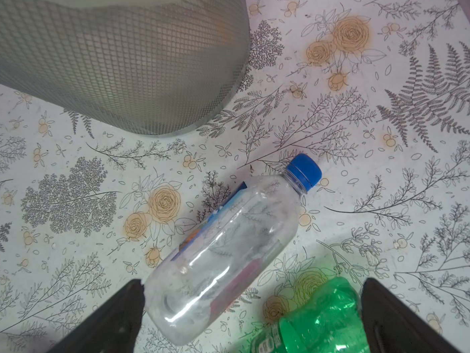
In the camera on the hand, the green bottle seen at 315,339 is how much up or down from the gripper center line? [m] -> down: 0.094 m
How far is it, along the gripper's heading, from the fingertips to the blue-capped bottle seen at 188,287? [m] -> ~0.052 m
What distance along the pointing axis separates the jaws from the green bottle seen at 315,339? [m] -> ~0.034 m
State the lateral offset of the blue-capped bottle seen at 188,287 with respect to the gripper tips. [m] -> left: 0.050 m
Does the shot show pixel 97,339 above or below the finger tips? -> below
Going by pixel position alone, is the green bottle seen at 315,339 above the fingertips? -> no
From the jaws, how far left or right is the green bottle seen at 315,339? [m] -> right: 0.046 m
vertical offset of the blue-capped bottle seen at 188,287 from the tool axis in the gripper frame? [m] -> down: 0.066 m
